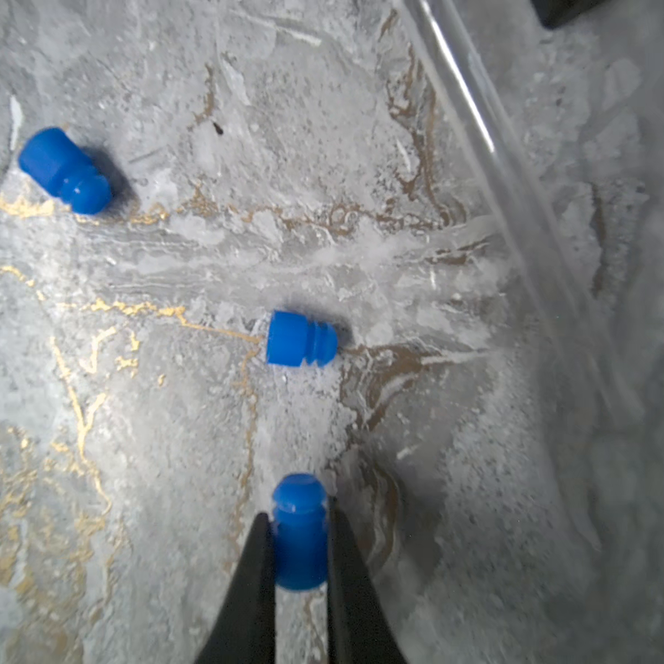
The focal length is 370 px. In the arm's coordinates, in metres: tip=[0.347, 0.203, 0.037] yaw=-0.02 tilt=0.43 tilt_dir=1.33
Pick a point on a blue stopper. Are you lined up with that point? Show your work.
Blue stopper: at (55, 162)
Spot straight below the gripper: (312, 537)
Gap right in the image ≈ -0.070 m
Gap up in the image ≈ 0.092 m
Image right, in the arm's axes = (cos(yaw), sin(yaw)) = (cos(-0.02), sin(-0.02)) = (1.000, -0.020)
Image up, in the arm's axes = (-sin(yaw), cos(yaw)) = (0.020, 1.000)
Move = gap right * image right + gap up * image up = -0.070 * (1.000, -0.020) + 0.092 * (0.020, 1.000) = (-0.068, 0.093) m
Goal = tip + move = (0.347, 0.203) + (-0.068, 0.093) = (0.279, 0.296) m
Length of the move = sqrt((-0.068)^2 + 0.093^2) = 0.115 m
Lined up (within 0.02 m)? 0.115 >= 0.02, so no
